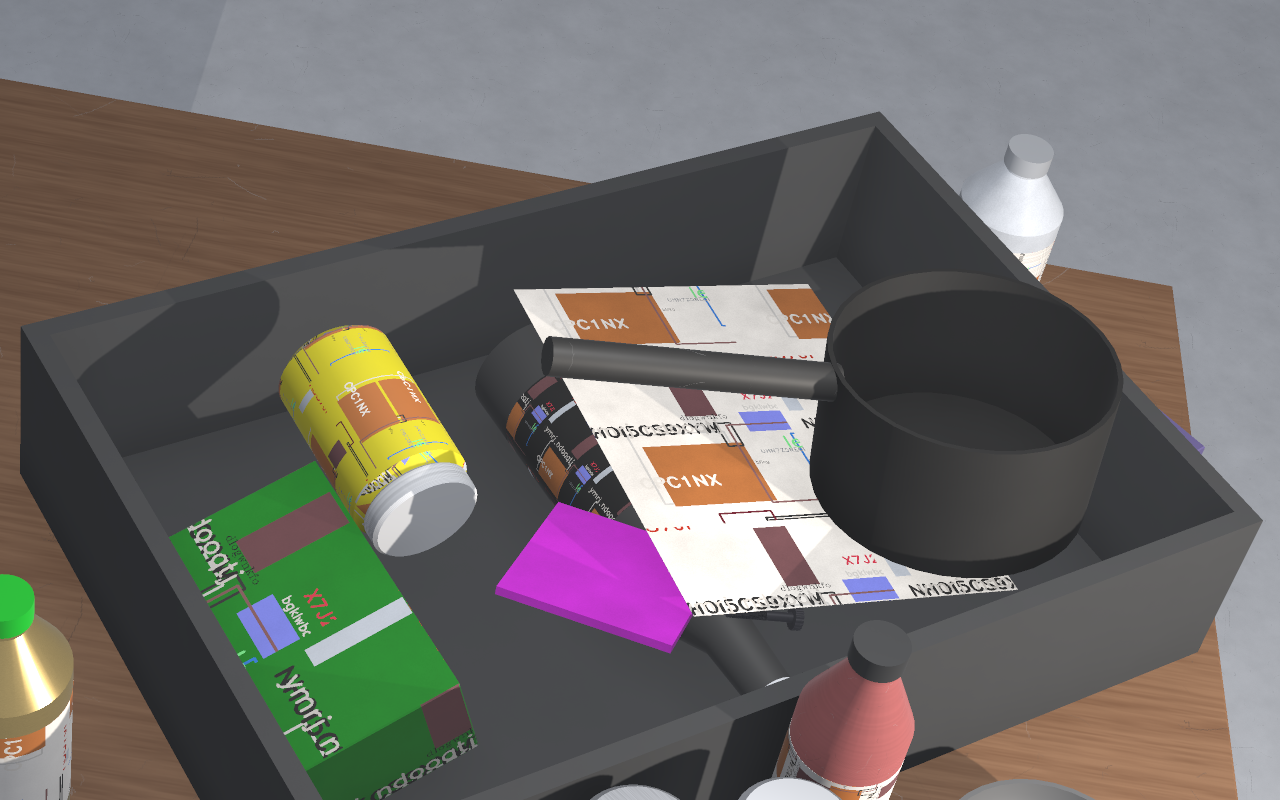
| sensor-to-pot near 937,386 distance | 1.57 meters |
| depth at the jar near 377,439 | 1.39 meters |
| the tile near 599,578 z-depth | 1.41 meters |
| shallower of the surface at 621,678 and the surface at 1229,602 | The surface at 621,678 |
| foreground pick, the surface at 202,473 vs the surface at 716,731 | The surface at 716,731 |
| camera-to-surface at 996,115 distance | 3.28 meters |
